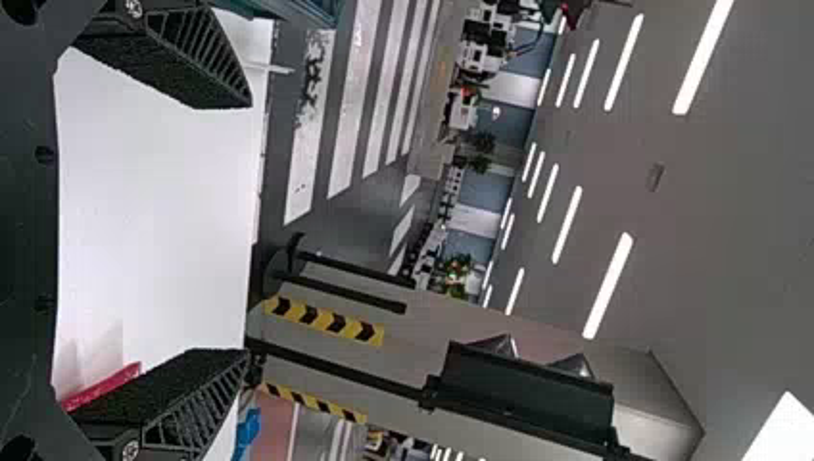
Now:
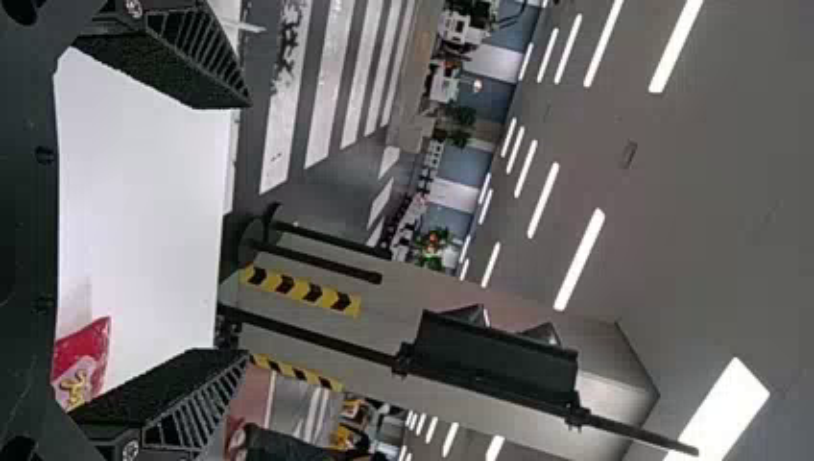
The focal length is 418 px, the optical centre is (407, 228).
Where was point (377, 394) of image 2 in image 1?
[400, 428]
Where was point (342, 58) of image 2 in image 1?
[363, 90]
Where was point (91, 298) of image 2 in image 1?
[121, 344]
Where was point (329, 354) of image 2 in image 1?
[352, 386]
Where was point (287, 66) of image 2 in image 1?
[310, 100]
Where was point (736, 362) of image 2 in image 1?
[788, 397]
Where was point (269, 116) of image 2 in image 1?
[294, 148]
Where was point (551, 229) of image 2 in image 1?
[577, 253]
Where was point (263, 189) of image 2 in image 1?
[288, 220]
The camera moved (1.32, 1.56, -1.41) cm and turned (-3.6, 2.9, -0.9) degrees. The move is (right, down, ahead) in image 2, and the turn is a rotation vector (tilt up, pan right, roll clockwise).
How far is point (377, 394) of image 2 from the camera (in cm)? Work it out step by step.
Match in image 1: (400, 428)
Lens distortion: small
Without the rotation = (400, 428) rotated by (3.6, -2.9, 0.9) degrees = (376, 397)
Shift in y = 397 - 394 = 3 px, too small to triangulate
Estimated depth ≈ 281.8 cm
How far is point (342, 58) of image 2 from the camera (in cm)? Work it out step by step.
Match in image 1: (363, 90)
Lens distortion: small
Without the rotation = (363, 90) rotated by (3.6, -2.9, 0.9) degrees = (343, 58)
Shift in x = 343 - 342 = 1 px, too small to triangulate
Estimated depth ≈ 342.7 cm
